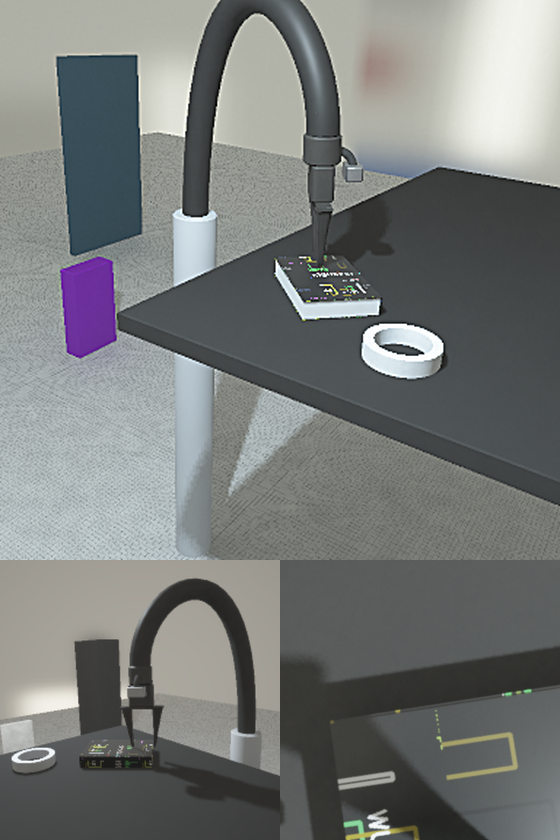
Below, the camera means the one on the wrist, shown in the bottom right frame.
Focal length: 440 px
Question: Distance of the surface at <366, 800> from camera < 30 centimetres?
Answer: yes

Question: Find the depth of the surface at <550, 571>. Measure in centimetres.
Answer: approx. 17.1 centimetres

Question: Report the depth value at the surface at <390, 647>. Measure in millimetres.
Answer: approx. 171 millimetres

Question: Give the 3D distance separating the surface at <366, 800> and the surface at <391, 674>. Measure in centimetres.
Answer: approx. 5.3 centimetres

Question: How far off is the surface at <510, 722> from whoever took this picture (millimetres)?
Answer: approx. 137 millimetres

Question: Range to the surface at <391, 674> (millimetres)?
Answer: approx. 170 millimetres

